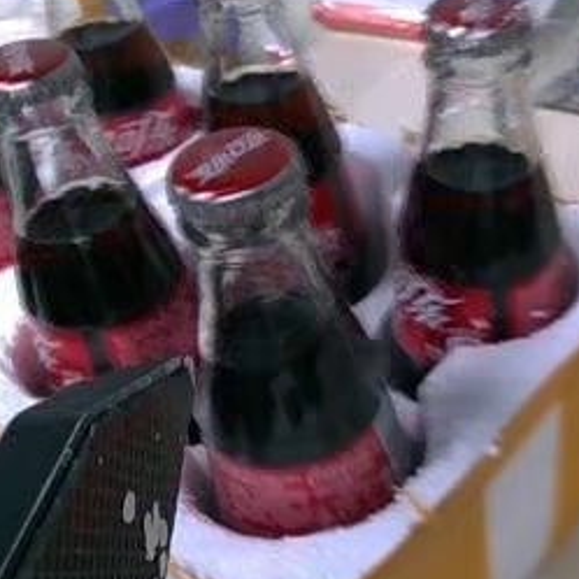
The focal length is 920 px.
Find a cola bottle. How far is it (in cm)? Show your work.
Location: (487, 275)
Edges: (477, 342), (522, 3)
Apparent size = √((522 - 477)² + (342 - 3)²) = 342 px
Actual size ≈ 9.0 cm
Distance = focal length × actual size / apparent size = 920 × 9.0 / 342 = 24.2 cm
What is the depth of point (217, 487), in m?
0.23
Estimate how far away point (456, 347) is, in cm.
25.9
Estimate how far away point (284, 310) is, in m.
0.20
